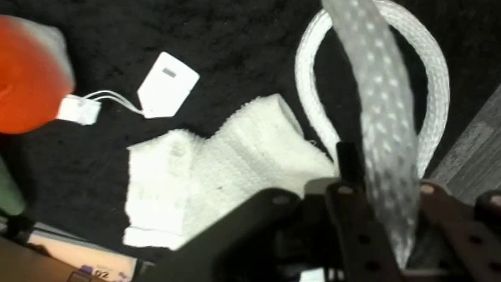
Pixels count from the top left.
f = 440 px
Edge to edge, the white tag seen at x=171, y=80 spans 3.3 centimetres.
